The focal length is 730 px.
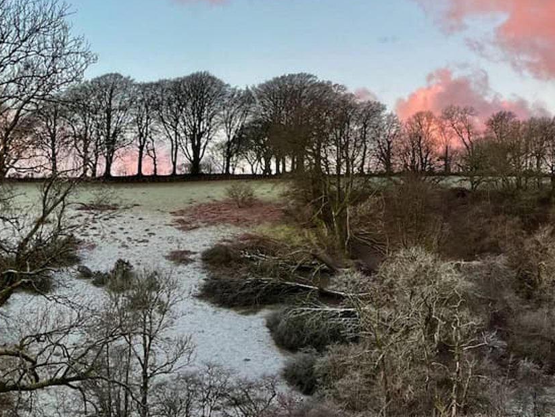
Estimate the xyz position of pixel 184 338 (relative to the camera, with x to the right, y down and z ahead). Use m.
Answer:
(-3.78, 5.52, 33.28)

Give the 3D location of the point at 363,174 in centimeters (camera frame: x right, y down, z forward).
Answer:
(600, -231, 5064)

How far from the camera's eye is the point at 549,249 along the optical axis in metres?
40.2

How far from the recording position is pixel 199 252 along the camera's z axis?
4662 centimetres

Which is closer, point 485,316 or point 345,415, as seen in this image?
point 345,415

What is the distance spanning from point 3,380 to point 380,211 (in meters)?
28.3

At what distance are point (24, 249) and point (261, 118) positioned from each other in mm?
41416

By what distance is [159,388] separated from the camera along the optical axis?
29413 millimetres

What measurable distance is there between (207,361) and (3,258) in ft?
46.2

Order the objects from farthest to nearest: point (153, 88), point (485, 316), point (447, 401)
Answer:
1. point (153, 88)
2. point (485, 316)
3. point (447, 401)

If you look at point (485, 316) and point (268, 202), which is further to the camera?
point (268, 202)

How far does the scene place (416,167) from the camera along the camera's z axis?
53935mm

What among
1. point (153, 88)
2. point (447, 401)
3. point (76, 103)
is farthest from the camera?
point (153, 88)

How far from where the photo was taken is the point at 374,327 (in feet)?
90.5

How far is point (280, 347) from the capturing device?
1443 inches

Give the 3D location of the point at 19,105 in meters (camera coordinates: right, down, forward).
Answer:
(-6.43, -2.67, 20.18)

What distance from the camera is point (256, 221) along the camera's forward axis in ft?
165

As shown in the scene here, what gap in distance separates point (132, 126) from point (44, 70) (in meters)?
42.8

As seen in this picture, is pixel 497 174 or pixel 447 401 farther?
pixel 497 174

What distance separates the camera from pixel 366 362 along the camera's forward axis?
90.3ft

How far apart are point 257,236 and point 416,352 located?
70.3 ft

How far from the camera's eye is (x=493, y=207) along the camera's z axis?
51098 millimetres

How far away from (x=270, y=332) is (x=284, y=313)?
1151 millimetres
